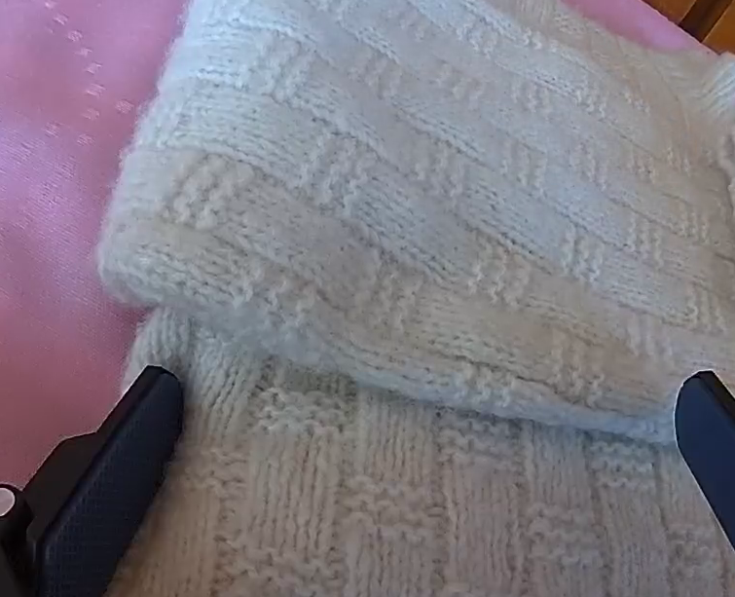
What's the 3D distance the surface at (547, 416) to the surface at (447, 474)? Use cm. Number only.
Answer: 2.5
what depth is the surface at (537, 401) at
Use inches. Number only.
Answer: 4.5
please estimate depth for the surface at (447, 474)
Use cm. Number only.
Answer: 10.8
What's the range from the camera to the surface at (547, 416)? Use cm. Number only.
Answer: 11.7
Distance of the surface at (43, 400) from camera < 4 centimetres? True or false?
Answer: False.
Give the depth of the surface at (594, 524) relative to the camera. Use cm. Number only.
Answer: 10.9
